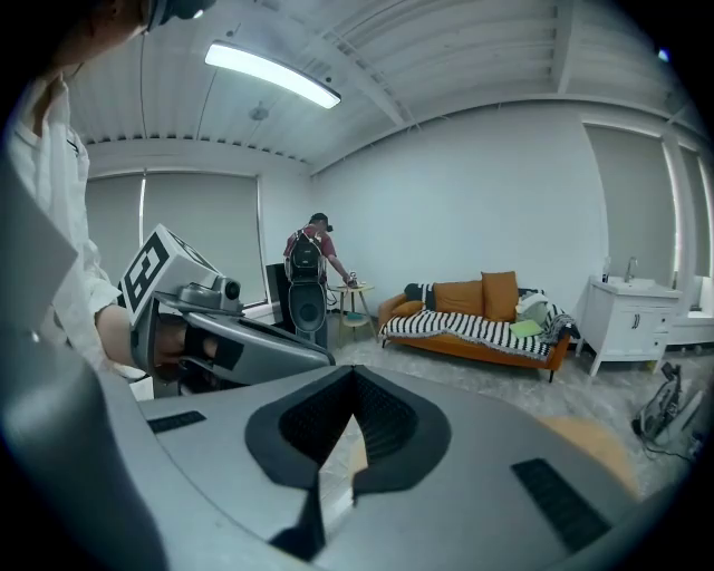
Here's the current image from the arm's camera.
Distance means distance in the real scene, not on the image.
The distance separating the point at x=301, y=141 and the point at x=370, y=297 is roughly 2.6 m.
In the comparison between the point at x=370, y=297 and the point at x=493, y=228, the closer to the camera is the point at x=493, y=228.
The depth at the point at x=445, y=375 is 1.2 m.
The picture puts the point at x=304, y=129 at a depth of 1.8 m.
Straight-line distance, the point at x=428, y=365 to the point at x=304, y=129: 3.2 m.
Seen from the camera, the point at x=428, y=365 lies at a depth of 1.4 m.
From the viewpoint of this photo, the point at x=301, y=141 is 2.0 m away.
